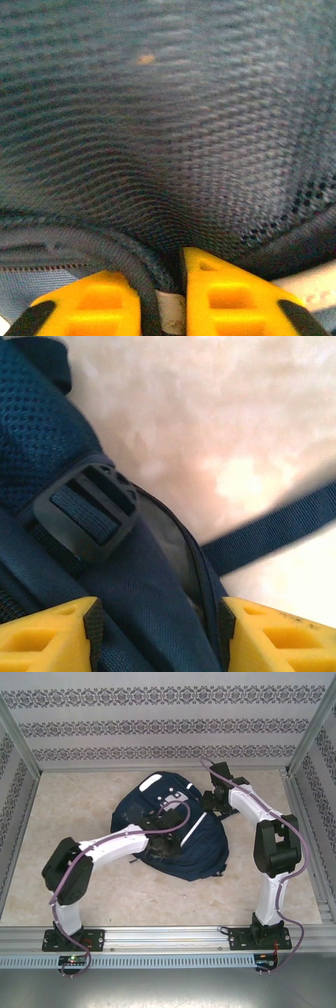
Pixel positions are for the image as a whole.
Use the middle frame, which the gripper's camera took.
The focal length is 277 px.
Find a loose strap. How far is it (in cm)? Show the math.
Location: (298, 521)
Edge pixels: (292, 502), (308, 533)
Size in the image = √((308 - 292)² + (533 - 502)²) = 35 px
True size ≈ 2.1 cm
Distance = focal length × true size / size in the image = 277 × 2.1 / 35 = 16.6 cm
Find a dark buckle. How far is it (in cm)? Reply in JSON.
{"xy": [84, 511], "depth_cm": 10.8}
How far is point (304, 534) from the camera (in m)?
0.167
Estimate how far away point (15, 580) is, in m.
0.098
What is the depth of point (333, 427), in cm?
16.4
